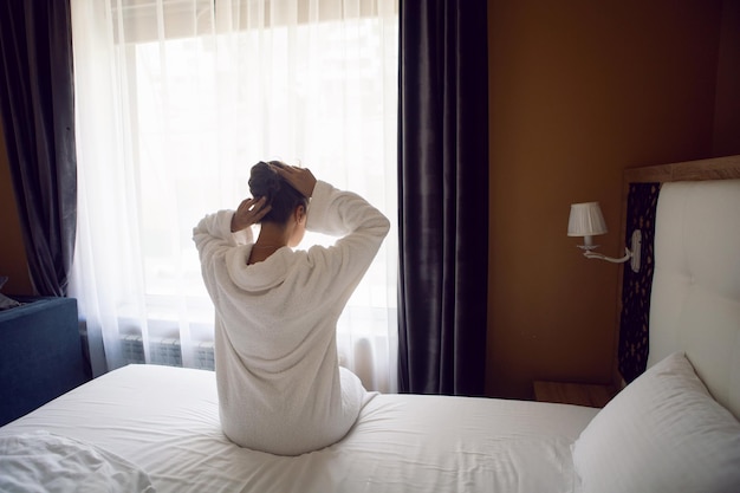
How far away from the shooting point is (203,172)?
7.42 ft

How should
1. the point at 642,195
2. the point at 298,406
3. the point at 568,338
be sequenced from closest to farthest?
the point at 298,406 → the point at 642,195 → the point at 568,338

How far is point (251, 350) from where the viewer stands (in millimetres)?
1281

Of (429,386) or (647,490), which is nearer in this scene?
(647,490)

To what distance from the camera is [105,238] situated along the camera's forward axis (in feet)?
8.23

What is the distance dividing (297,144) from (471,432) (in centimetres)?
147

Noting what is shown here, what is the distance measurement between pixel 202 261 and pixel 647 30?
1.95 meters

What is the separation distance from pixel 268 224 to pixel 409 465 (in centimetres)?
81

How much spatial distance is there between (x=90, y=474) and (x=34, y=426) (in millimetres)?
559

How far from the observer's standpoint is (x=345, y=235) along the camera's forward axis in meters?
1.32

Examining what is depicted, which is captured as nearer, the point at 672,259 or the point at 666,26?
the point at 672,259

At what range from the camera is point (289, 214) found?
53.2 inches

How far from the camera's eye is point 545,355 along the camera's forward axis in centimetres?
205

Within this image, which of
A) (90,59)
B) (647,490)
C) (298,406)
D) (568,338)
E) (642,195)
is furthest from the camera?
(90,59)

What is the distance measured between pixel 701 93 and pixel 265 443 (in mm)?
2087

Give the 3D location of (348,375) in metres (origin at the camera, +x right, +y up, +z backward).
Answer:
(-0.08, -0.46, -1.55)

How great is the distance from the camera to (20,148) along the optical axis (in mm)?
2459

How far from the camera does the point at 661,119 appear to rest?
70.8 inches

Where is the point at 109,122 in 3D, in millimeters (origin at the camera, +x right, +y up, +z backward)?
(-1461, 696, -2434)

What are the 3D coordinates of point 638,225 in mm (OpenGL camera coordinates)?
(1003, 79, -1619)

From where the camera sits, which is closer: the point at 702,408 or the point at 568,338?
the point at 702,408

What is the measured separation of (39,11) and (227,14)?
3.74 ft

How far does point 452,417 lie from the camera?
4.69 ft
